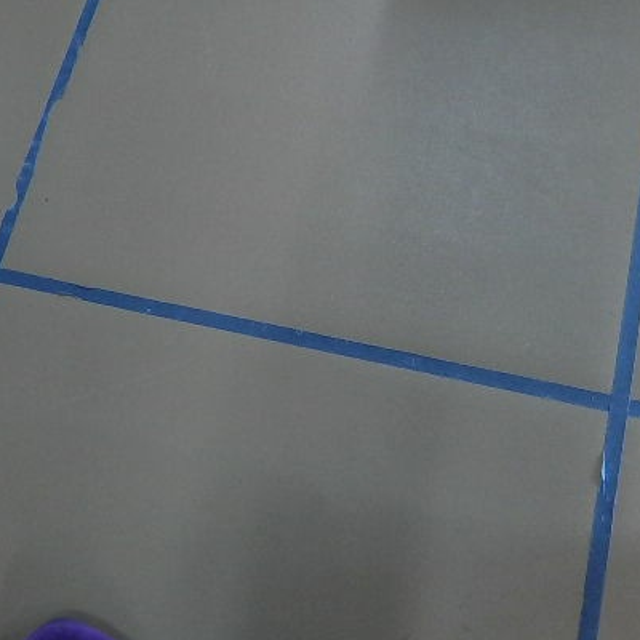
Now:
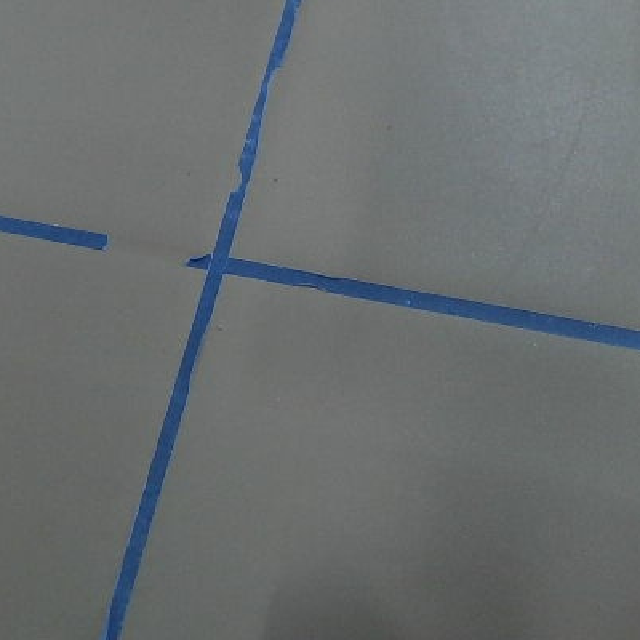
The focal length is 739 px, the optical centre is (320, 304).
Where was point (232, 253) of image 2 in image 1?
[3, 264]
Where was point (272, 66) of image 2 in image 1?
[54, 97]
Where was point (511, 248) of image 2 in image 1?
[240, 265]
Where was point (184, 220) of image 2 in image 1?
out of view
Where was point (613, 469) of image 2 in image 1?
[304, 455]
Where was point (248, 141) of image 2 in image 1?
[27, 164]
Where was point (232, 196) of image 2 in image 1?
[8, 212]
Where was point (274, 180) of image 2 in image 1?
[45, 199]
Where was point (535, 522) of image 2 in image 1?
[236, 500]
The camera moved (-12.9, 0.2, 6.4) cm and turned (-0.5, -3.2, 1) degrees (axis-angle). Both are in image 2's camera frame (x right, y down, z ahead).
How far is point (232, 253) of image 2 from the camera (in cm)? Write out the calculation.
Same point in image 1: (3, 264)
Lens distortion: small
Without the rotation = (3, 264) rotated by (0.5, 3.2, -1) degrees = (50, 264)
Disparity in x = 50 − 232 = -182 px
Pixels from centre = 50 − 320 = -270 px
Depth = (focal length × move right − pixels from centre × move ahead) / disparity = (739 × (-12.9) − (-270) × 6.4) / (-182) = (-9533.1 − (-1728)) / (-182) = -7805.1 / (-182) = 42.9 cm
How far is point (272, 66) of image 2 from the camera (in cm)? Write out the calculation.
Same point in image 1: (54, 97)
Lens distortion: small
Without the rotation = (54, 97) rotated by (0.5, 3.2, -1) degrees = (96, 98)
Disparity in x = 96 − 272 = -176 px
Pixels from centre = 96 − 320 = -224 px
Depth = (focal length × move right − pixels from centre × move ahead) / disparity = (739 × (-12.9) − (-224) × 6.4) / (-176) = (-9533.1 − (-1433.6)) / (-176) = -8099.5 / (-176) = 46.0 cm
